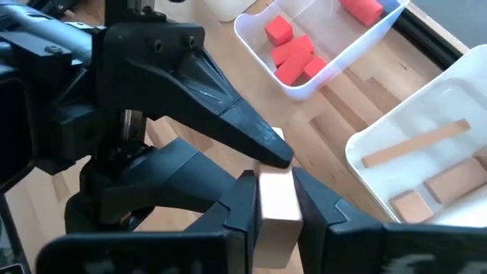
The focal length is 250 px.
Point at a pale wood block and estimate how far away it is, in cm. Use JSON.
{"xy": [464, 177], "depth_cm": 30.9}
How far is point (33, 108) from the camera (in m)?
0.102
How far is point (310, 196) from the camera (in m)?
0.077
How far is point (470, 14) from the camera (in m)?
0.331
